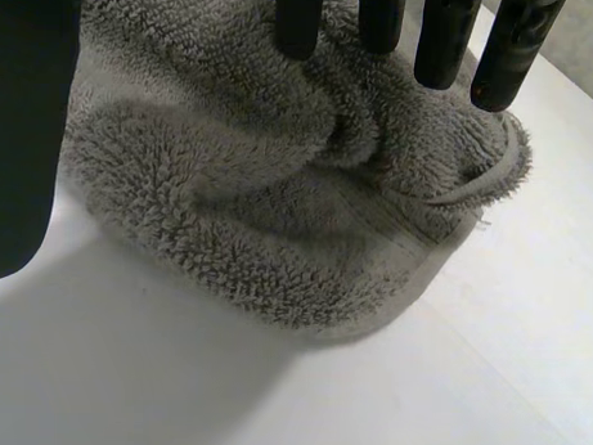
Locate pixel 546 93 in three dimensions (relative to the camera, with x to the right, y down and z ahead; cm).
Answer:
(27.8, -14.4, 57.0)

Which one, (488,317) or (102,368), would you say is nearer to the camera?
(102,368)

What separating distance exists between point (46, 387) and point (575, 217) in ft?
1.17

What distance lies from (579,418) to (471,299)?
0.231 ft

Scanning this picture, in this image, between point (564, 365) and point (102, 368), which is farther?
point (564, 365)

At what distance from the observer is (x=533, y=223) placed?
327 mm

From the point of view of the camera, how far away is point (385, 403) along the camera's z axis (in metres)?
0.19

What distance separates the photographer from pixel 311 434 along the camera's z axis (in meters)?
0.16

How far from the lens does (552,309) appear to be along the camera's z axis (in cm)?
26.9

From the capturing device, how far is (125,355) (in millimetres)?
158

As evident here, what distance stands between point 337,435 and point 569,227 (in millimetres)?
256

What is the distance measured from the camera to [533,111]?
519 millimetres

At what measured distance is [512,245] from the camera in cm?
28.9

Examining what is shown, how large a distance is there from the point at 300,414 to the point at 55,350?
7.9 cm

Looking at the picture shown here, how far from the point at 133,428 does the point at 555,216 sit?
1.023 ft

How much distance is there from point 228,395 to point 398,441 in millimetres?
65

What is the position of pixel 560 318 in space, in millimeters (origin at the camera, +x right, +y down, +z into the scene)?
(138, 50, 268)

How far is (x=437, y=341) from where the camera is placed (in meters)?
0.22

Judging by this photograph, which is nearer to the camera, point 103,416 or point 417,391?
point 103,416

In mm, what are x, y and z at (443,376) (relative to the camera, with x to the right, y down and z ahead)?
(60, 63, 208)

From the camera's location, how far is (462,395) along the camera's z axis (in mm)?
207
